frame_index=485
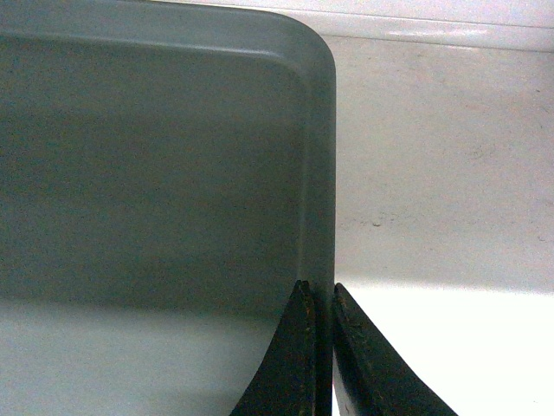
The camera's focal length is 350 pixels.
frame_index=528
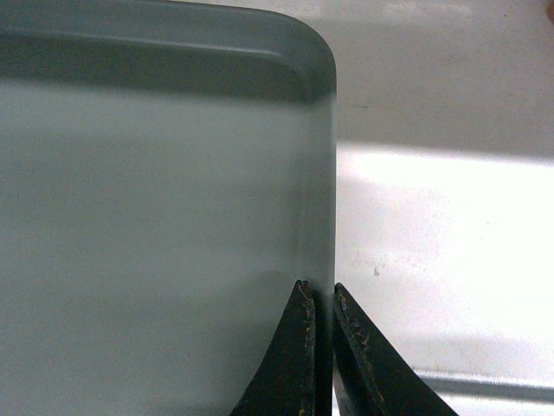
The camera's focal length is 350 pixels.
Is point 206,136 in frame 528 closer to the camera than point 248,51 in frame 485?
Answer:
Yep
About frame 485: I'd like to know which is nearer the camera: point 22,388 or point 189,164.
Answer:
Point 22,388
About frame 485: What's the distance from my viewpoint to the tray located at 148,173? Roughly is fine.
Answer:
13 cm
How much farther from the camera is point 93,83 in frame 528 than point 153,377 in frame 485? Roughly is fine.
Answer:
4 cm
